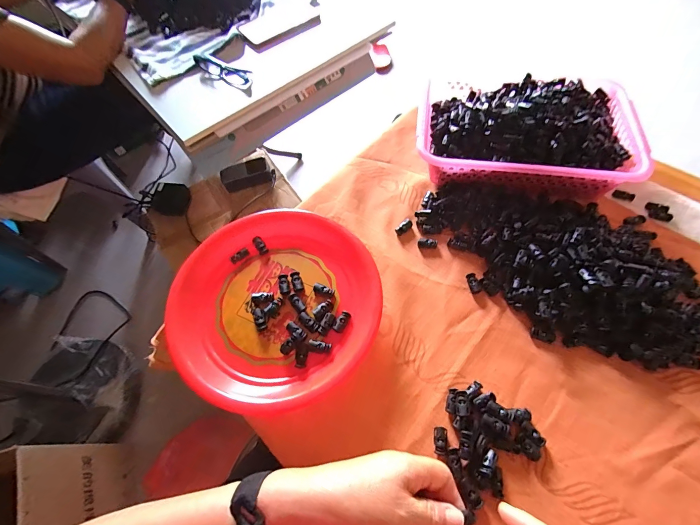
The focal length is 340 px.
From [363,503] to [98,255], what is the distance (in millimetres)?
1214

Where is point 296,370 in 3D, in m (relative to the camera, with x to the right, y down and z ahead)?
(-0.062, 0.127, 0.402)

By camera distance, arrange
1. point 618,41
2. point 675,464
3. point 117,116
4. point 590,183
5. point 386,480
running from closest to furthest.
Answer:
point 386,480 < point 675,464 < point 590,183 < point 117,116 < point 618,41

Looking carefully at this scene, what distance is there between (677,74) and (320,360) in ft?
8.999

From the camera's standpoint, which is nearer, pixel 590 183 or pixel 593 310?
pixel 593 310

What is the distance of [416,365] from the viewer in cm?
41.4

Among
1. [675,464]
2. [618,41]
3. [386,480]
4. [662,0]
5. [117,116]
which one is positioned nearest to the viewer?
[386,480]

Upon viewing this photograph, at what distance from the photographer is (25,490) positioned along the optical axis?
22.53 inches

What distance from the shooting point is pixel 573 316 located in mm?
415

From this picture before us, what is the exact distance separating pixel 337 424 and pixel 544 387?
0.793 ft

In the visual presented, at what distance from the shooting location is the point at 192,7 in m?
0.768

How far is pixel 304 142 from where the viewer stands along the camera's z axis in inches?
48.77

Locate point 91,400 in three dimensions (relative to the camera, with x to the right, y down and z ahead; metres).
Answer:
(-0.649, 0.346, 0.864)

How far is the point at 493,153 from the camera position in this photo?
0.488 metres

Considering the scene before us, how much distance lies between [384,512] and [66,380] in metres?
1.014

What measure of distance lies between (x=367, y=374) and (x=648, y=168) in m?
0.451

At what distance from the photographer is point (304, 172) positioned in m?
1.300

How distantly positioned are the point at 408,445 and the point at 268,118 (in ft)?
2.316

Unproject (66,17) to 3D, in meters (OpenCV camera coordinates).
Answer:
(-0.729, -0.629, 0.884)

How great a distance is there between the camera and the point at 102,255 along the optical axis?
3.670 feet

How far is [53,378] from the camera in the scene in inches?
36.03

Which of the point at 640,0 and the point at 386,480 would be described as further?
the point at 640,0

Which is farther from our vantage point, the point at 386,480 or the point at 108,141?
the point at 108,141
